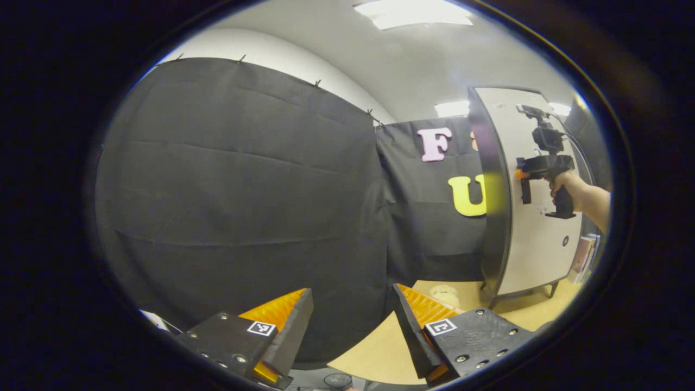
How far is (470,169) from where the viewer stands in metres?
1.054

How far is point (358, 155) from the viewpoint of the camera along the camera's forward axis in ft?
3.825

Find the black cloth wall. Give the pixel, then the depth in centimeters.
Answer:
(244, 190), 57.6 centimeters

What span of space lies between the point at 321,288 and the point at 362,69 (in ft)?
9.378

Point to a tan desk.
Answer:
(379, 347)

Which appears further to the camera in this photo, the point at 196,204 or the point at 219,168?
the point at 219,168

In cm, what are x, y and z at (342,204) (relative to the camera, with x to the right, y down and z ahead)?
(-1.8, 4.4, 96.1)

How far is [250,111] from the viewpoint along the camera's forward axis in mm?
607

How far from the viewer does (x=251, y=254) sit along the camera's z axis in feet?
1.800

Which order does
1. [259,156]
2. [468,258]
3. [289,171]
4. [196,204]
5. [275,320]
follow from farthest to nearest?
[468,258]
[289,171]
[259,156]
[196,204]
[275,320]

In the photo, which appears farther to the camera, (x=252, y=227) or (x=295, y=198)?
(x=295, y=198)

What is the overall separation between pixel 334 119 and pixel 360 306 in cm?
138.4

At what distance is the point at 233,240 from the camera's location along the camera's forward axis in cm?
51.1

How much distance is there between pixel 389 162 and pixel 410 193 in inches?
12.81

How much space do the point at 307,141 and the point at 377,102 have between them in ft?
8.143

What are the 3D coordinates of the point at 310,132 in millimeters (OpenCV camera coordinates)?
(-192, -403, 871)

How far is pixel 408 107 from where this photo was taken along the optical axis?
277.2cm

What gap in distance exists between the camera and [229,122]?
1.760 feet

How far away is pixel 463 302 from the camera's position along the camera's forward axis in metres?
0.486
